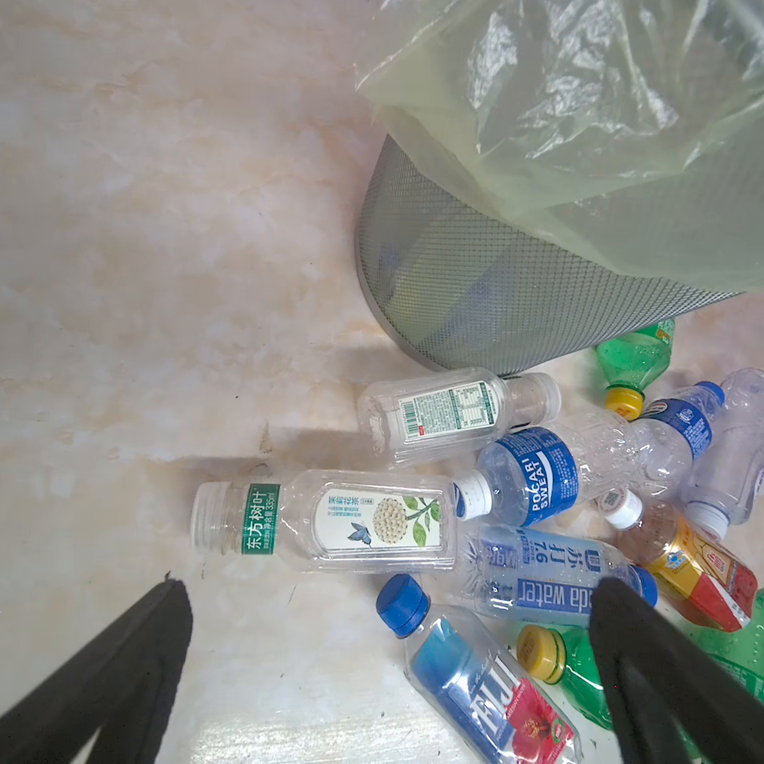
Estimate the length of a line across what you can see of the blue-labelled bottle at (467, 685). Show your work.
Actual size ~ 5.5 cm
Opposite edges: (438, 712), (507, 650)
Apparent size = sqrt((507 - 438)**2 + (712 - 650)**2) = 93 px
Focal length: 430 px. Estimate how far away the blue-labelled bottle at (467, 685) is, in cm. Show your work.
Distance from the camera = focal length * actual size / apparent size = 430 * 5.5 / 93 = 25.4 cm
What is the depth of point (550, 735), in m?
0.268
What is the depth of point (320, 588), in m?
0.296
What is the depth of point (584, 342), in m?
0.271
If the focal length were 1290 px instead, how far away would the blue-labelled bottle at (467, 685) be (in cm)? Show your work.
Distance from the camera = focal length * actual size / apparent size = 1290 * 5.5 / 93 = 76.3 cm
